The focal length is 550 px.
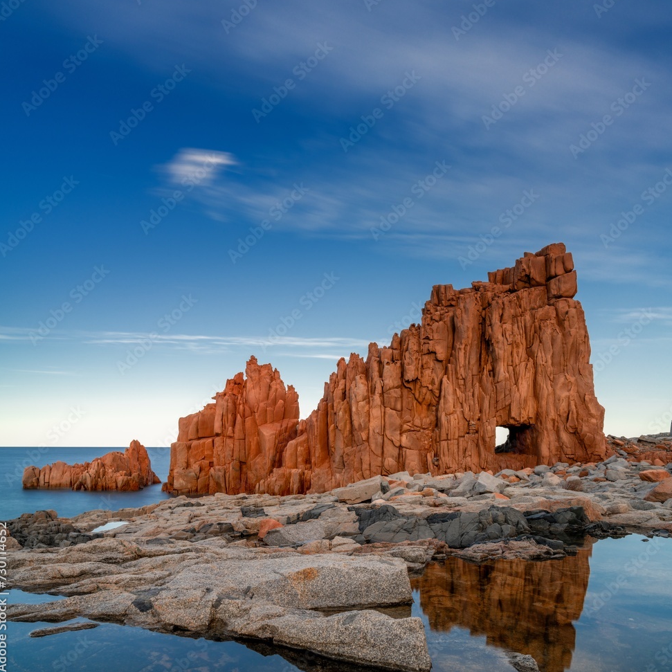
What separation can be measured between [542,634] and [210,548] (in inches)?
368

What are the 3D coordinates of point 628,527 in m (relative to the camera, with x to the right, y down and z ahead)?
(9.15, 5.98, 17.35)

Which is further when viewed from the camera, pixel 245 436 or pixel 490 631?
pixel 245 436

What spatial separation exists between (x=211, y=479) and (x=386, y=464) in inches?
873

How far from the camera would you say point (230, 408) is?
55045 mm

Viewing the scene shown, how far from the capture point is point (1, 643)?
323 inches

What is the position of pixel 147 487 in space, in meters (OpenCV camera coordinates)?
(-26.88, 21.60, 78.48)

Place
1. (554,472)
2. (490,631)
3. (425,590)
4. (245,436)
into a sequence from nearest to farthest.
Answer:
(490,631), (425,590), (554,472), (245,436)

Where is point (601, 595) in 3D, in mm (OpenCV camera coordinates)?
(4961, 4851, 10357)

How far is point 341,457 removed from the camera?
41.0 meters

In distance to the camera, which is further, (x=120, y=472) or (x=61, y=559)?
(x=120, y=472)

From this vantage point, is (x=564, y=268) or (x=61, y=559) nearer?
(x=61, y=559)

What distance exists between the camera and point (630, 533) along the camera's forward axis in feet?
53.7

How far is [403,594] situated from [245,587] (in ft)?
9.25

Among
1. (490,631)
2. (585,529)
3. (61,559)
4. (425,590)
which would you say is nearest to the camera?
(490,631)

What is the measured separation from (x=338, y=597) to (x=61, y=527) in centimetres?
1728

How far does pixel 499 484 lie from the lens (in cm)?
2489

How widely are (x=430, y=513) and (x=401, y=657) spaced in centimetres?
1124

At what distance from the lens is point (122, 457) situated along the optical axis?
261 feet

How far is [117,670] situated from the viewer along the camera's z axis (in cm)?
736

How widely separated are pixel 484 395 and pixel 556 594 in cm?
2904

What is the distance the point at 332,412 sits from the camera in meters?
43.1

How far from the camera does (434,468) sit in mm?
38318
